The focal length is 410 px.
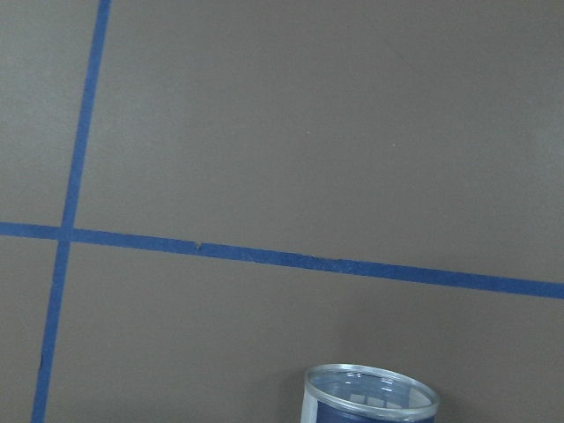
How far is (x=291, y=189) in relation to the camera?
0.299 metres

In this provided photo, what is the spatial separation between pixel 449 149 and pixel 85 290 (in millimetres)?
286

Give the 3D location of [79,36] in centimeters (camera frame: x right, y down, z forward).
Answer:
(-16.3, -14.2, 32.8)

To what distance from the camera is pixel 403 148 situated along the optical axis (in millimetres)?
295

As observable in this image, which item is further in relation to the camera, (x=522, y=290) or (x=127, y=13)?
(x=127, y=13)

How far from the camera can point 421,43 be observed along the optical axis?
0.990 ft

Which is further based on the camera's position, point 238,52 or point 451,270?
point 238,52

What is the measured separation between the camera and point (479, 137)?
0.290m

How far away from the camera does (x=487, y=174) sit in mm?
287

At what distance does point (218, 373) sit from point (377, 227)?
15.3 cm

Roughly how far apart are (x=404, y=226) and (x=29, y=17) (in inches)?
13.48

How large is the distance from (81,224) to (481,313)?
0.295m

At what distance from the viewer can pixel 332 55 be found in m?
0.307

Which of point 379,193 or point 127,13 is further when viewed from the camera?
point 127,13

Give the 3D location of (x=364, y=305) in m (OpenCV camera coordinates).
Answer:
(0.057, 0.064, 0.285)

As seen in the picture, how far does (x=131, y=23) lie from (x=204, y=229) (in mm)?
177

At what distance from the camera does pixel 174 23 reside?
322 millimetres

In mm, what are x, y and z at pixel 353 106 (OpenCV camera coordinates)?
(53, -79, 301)

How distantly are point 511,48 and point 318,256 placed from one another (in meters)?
0.206

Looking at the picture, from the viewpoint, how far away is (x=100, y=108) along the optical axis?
31.9 centimetres

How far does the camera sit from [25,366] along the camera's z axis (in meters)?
0.302

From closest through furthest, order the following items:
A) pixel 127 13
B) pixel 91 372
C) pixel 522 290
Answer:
pixel 522 290, pixel 91 372, pixel 127 13

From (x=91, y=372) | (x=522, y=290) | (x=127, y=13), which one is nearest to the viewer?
(x=522, y=290)
